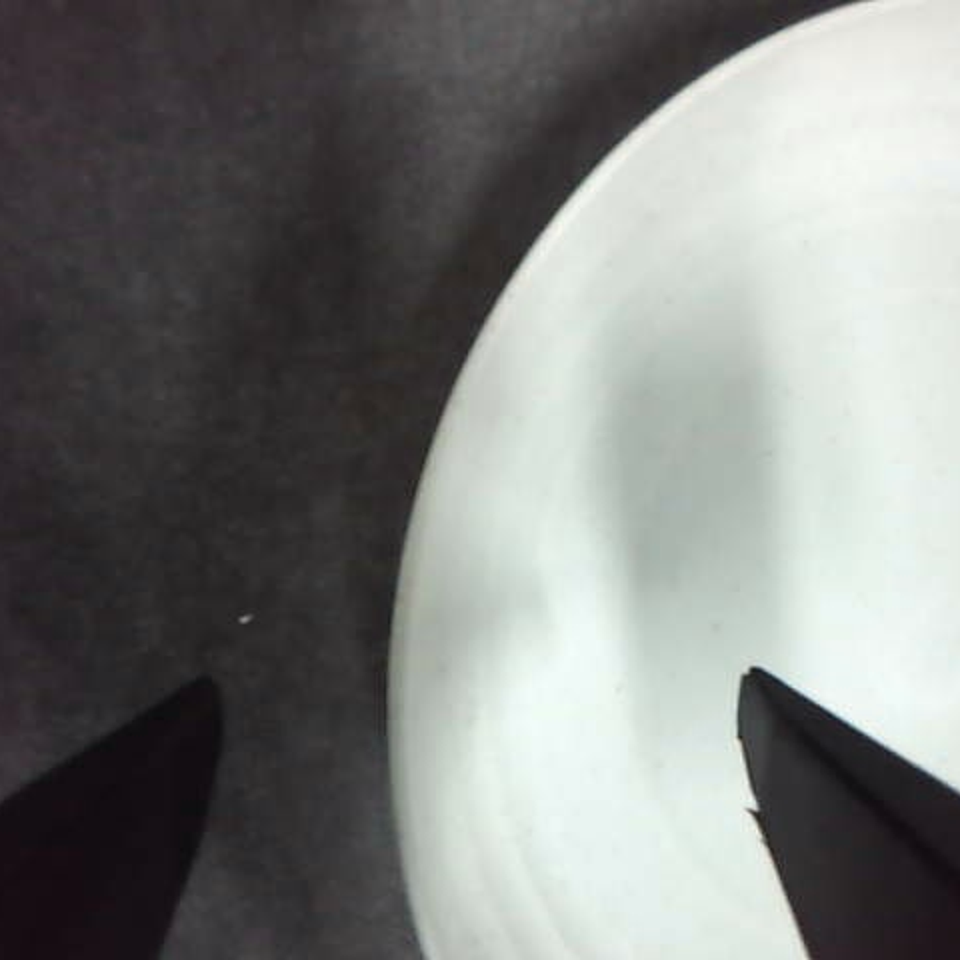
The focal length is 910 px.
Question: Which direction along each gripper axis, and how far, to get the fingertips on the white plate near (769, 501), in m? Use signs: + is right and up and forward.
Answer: (0.047, 0.015, 0.036)

